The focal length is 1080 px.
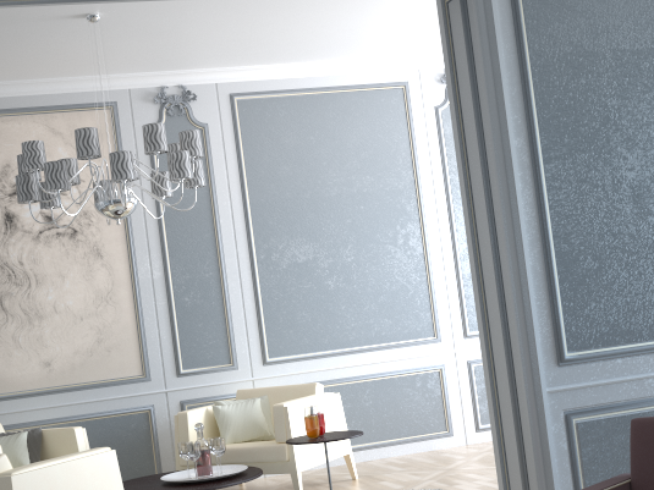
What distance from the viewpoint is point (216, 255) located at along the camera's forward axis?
720cm

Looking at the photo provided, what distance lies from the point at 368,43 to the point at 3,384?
3212 mm

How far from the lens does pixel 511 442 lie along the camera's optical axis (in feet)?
12.8

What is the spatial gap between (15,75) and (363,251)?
258 cm

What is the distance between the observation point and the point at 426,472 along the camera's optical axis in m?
6.57

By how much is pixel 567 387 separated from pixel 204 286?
3.74m

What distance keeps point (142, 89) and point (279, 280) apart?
5.11 feet

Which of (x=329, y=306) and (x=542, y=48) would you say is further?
(x=329, y=306)

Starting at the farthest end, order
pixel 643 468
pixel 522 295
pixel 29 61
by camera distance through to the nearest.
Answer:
1. pixel 29 61
2. pixel 522 295
3. pixel 643 468

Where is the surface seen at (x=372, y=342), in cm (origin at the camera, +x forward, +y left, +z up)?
(746, -31, -67)

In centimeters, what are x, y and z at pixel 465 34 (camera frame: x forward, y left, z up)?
(393, -49, 74)

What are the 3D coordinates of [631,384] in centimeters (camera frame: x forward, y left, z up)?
(388, -107, -49)

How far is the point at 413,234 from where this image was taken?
7.64 metres

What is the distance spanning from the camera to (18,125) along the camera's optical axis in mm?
6893

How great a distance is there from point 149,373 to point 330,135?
2.05 meters

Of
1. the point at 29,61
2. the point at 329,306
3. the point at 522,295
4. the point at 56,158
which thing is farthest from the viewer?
the point at 329,306

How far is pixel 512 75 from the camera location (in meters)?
3.86

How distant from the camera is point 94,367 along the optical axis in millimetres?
6878

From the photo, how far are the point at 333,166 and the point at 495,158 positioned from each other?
372cm

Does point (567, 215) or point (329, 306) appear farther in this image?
point (329, 306)

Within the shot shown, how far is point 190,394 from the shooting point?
7044mm

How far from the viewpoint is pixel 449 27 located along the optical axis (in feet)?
13.3

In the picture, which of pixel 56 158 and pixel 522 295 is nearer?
pixel 522 295
